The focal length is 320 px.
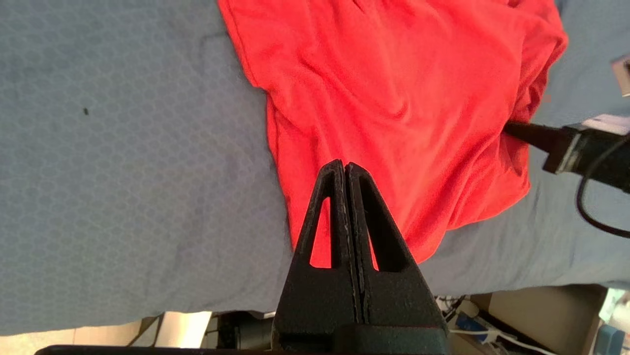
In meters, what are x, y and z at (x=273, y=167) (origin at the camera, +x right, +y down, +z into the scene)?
(-0.033, -0.011, 0.262)

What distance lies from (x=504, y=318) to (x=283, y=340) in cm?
159.0

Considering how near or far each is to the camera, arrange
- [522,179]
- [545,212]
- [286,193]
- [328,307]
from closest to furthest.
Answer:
[328,307] < [286,193] < [522,179] < [545,212]

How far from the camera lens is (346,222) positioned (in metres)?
0.095

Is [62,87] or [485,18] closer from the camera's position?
[62,87]

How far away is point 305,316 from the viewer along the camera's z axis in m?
0.071

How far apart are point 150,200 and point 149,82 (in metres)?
0.079

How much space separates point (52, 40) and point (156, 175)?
0.307ft

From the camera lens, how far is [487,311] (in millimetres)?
1397

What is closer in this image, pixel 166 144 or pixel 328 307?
pixel 328 307

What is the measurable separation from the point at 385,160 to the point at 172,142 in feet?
0.536

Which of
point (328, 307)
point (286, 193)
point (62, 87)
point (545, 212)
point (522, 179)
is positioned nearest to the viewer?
point (328, 307)

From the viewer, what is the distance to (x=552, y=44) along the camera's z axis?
0.339 meters

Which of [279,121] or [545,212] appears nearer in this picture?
[279,121]

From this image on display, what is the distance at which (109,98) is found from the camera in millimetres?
197

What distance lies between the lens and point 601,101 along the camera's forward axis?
56.0 cm

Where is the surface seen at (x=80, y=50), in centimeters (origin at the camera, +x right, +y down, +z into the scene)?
(-13.6, -7.7, 18.6)

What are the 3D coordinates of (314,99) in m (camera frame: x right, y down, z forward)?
(0.000, -0.063, 0.246)

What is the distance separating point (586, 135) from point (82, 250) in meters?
0.424

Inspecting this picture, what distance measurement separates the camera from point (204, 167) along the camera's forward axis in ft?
0.773

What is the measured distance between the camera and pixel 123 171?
0.210m

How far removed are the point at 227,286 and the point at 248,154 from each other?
12.1 centimetres

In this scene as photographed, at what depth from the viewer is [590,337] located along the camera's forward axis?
1.096 meters
